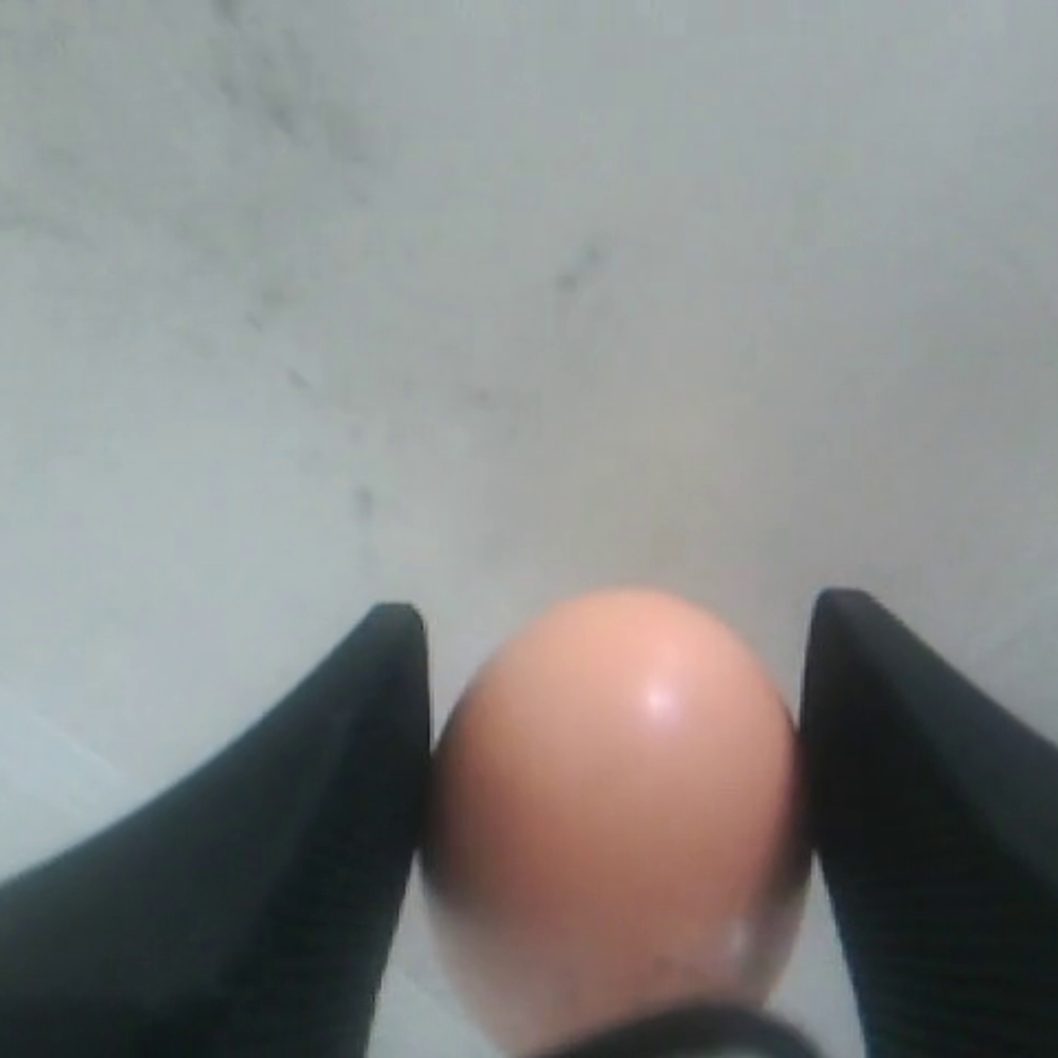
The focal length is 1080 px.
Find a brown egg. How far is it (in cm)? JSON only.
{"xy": [618, 860], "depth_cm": 9.9}
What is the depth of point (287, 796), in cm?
8.3
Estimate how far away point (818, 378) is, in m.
0.135
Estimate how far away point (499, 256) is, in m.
0.133
